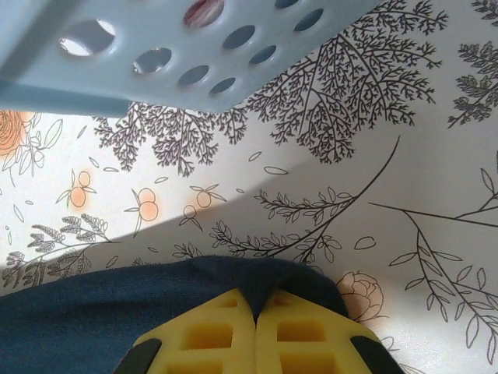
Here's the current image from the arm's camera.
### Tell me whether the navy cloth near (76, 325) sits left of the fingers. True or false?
True

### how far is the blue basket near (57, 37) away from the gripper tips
81 millimeters

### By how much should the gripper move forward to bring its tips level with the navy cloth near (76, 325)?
42 millimeters

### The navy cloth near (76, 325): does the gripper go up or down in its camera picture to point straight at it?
Down

